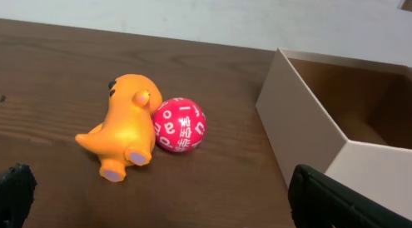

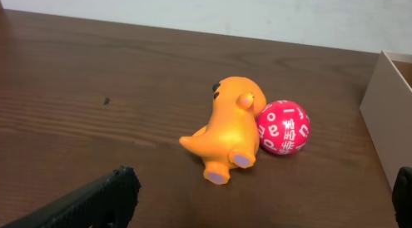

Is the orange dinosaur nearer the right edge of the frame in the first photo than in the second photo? No
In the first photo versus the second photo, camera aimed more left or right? Right
